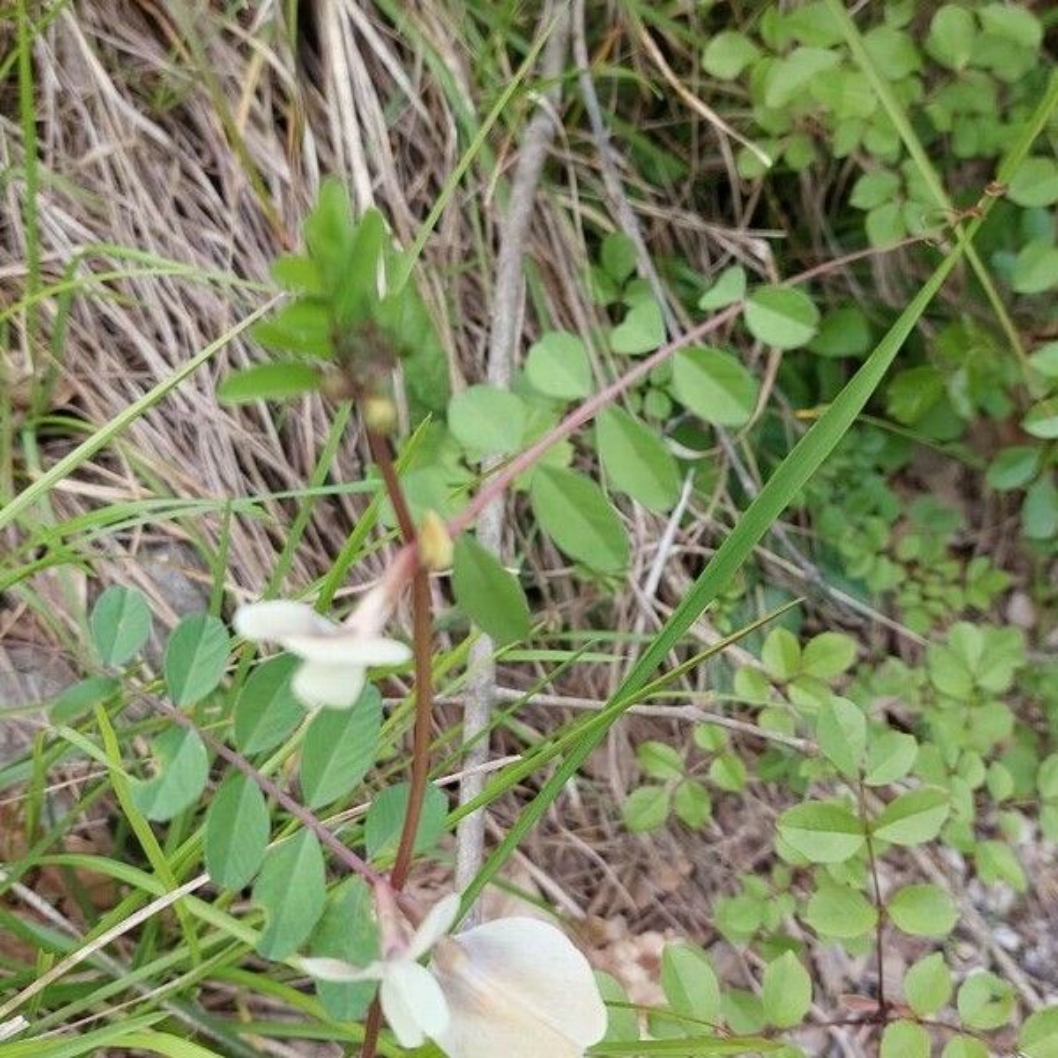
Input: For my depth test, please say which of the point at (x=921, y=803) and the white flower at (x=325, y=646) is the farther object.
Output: point at (x=921, y=803)
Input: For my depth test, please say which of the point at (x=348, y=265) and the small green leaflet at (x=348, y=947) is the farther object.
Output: small green leaflet at (x=348, y=947)
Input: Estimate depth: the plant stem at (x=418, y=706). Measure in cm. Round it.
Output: 18
